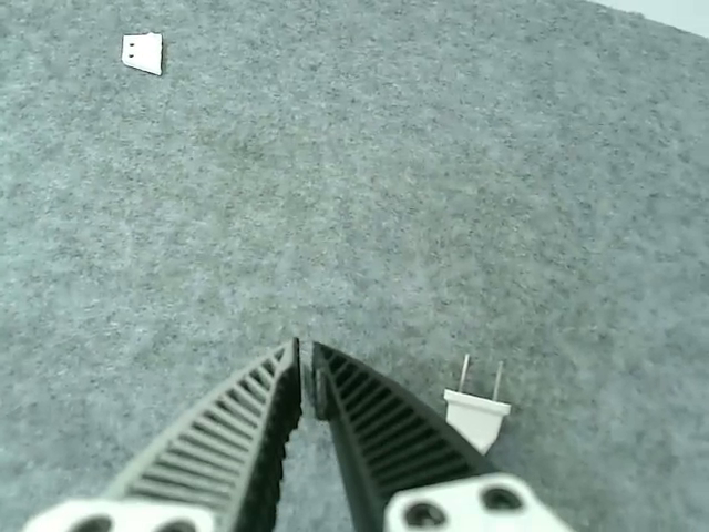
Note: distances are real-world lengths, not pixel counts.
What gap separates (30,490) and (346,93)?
0.649ft

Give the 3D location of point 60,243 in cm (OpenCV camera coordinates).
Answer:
(-10.9, -0.6, 19.5)

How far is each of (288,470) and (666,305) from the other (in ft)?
0.536

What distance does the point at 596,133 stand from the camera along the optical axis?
24.2 centimetres

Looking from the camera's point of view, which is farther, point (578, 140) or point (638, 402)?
point (578, 140)

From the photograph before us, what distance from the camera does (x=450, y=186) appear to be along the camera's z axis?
22.1cm

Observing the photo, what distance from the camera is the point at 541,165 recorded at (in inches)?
9.09

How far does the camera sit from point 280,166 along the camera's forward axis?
8.62 inches

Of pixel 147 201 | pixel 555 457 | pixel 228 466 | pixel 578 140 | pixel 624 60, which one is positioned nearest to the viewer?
pixel 228 466

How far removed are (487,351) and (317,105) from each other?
0.132 m

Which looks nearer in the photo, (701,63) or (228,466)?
(228,466)

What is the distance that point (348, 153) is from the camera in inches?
8.83

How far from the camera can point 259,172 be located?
21.7cm

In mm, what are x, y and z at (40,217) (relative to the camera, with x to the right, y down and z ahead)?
(-118, -16, 199)

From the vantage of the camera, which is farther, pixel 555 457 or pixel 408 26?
pixel 408 26

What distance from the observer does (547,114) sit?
0.244 metres

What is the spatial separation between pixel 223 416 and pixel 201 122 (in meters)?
0.162

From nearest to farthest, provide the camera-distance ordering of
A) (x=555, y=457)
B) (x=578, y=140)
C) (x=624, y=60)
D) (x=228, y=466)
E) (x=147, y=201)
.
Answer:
(x=228, y=466), (x=555, y=457), (x=147, y=201), (x=578, y=140), (x=624, y=60)

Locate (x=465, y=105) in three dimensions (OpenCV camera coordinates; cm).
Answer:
(5.9, -7.3, 24.1)

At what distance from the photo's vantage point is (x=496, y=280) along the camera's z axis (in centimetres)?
20.5

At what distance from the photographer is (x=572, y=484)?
0.578 feet

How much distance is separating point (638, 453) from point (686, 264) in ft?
0.280

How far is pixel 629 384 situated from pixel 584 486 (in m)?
0.043
